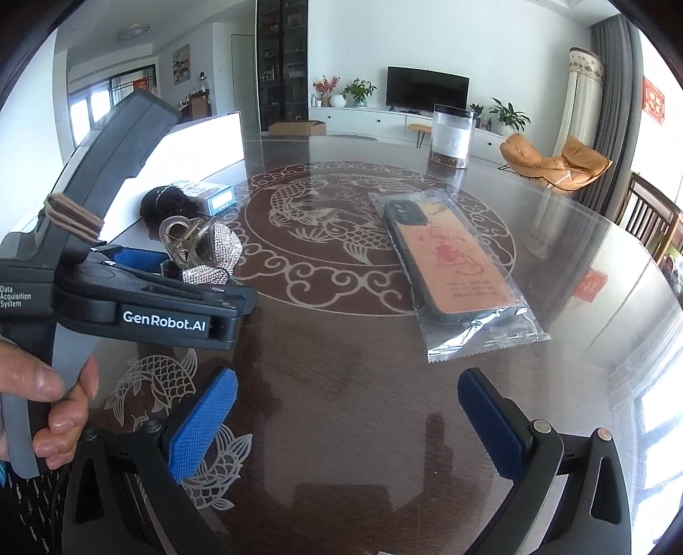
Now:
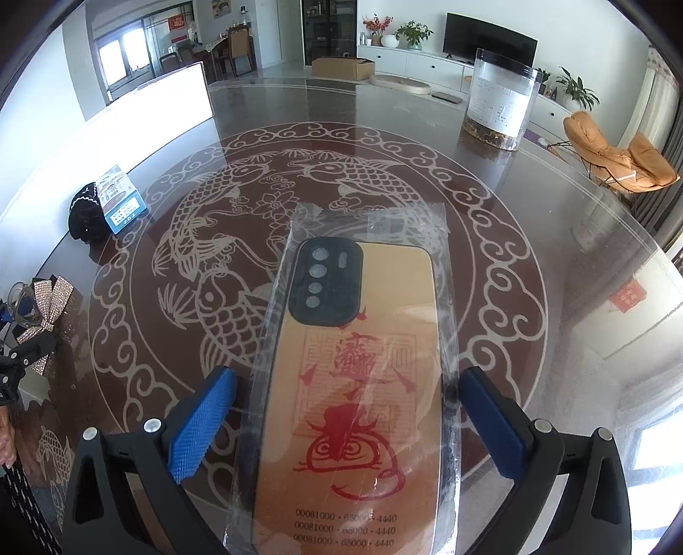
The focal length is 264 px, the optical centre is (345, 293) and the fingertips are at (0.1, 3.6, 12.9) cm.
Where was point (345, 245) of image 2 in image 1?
[407, 202]
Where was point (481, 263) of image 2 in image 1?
[466, 212]
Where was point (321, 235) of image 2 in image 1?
[391, 201]
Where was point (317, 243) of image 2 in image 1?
[394, 202]
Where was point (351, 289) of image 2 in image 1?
[420, 214]
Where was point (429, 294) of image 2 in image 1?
[454, 216]
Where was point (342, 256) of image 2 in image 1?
[408, 206]
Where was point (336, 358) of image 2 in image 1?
[428, 233]
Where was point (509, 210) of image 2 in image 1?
[471, 194]
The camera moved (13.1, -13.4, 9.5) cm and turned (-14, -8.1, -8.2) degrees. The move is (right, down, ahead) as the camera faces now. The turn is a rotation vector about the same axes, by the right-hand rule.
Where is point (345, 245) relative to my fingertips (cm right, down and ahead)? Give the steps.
Match in image 1: (407, 202)
Lens distortion: too large to triangulate
Depth ≈ 15.5 cm
Right of the camera = (x - centre x) × depth / focal length = (345 - 345) × 15.5 / 264 = 0.0 cm
Down from the camera = (y - centre y) × depth / focal length = (245 - 293) × 15.5 / 264 = -2.8 cm
Offset = (right, down, depth) - fingertips = (0.0, -2.8, 15.5) - (0.1, 3.6, 12.9) = (-0.1, -6.4, 2.6) cm
If I closed now, would that point be between the fingertips? no
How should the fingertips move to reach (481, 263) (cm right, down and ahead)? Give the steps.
Match in image 1: (466, 212)
Lens distortion: too large to triangulate
Depth ≈ 17.0 cm
Right of the camera ≈ 9.8 cm
Down from the camera ≈ -2.1 cm
Offset = (right, down, depth) - fingertips = (9.8, -2.1, 17.0) - (0.1, 3.6, 12.9) = (9.7, -5.7, 4.1) cm
If I closed now, would that point be between the fingertips? no
